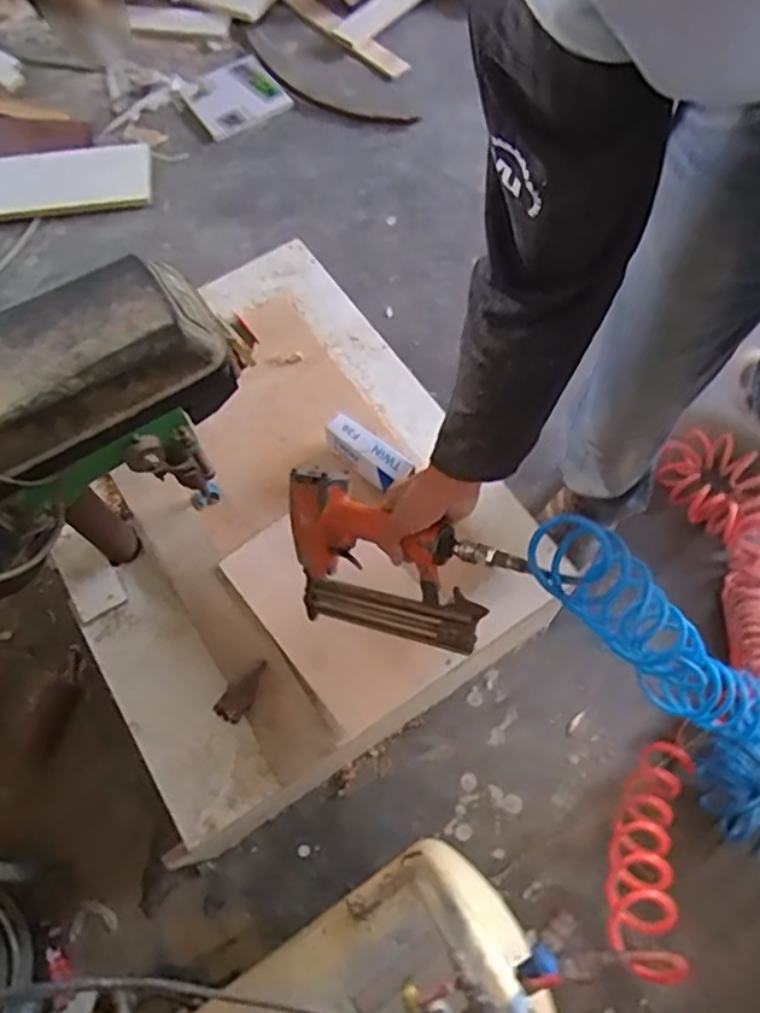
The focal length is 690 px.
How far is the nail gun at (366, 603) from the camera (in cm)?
74.5
